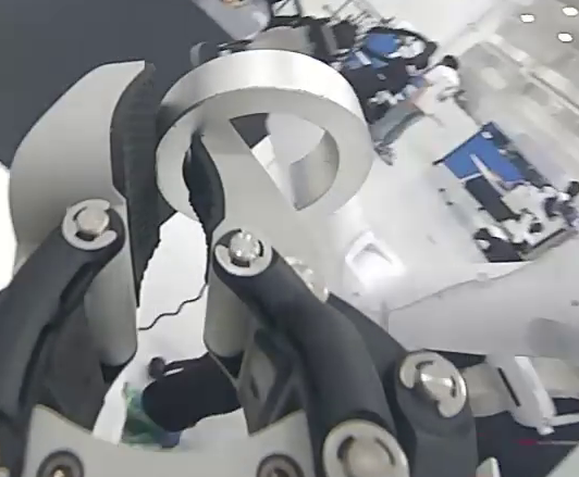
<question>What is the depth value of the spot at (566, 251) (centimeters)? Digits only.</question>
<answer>54.3</answer>
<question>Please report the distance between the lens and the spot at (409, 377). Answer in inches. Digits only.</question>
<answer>3.4</answer>
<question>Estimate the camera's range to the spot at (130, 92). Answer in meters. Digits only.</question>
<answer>0.109</answer>
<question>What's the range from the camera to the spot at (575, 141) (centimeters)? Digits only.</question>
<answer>652.2</answer>
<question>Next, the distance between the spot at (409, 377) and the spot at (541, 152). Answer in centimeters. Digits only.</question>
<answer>707.3</answer>
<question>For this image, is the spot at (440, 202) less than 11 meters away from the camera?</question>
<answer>Yes</answer>
